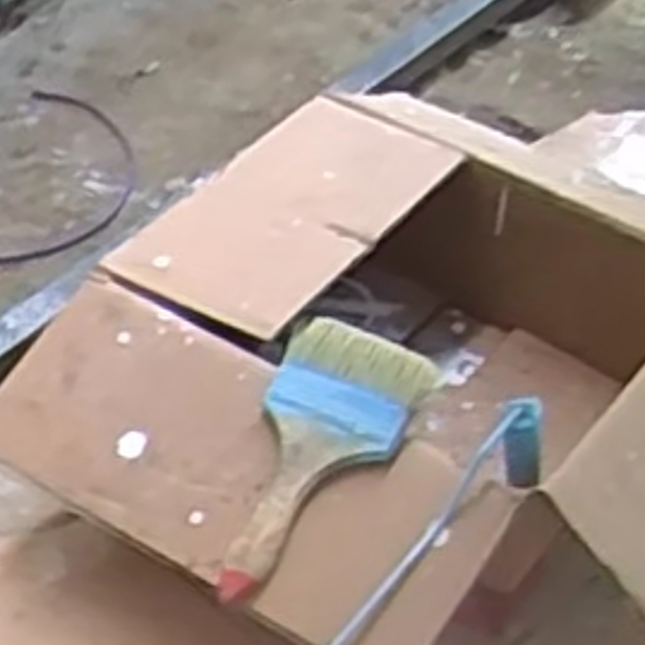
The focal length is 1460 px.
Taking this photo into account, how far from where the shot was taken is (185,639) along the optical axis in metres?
0.99

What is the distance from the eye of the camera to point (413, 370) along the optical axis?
93.2 centimetres

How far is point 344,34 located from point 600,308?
1.899 ft

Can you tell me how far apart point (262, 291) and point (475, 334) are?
0.903 feet

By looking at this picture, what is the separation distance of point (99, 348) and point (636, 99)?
0.77 meters

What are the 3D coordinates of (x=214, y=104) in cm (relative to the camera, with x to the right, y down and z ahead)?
(-10.5, -21.3, 145.8)

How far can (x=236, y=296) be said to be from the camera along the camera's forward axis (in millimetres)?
1007

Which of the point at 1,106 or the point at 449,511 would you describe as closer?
the point at 449,511

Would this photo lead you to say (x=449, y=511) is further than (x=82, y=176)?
No

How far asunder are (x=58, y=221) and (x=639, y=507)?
0.64 m

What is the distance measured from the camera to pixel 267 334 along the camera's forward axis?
0.99 m

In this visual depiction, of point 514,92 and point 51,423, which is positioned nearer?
point 51,423

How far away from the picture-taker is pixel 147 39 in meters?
1.53

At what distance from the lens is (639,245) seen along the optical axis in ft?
3.66

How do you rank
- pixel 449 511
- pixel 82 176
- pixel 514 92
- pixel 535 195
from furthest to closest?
pixel 514 92 > pixel 82 176 > pixel 535 195 > pixel 449 511

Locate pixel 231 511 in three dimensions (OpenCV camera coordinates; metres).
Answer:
(-0.057, 0.119, 0.919)

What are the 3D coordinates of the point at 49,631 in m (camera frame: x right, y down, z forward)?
(-0.188, 0.213, 1.002)

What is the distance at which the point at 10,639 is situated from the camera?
3.259 feet

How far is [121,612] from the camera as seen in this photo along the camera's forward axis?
39.77 inches

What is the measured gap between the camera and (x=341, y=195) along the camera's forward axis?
3.606ft

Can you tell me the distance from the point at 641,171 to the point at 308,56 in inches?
15.27

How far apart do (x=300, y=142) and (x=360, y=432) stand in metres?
0.34

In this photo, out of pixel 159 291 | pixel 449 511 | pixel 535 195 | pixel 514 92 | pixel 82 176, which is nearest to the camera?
pixel 449 511
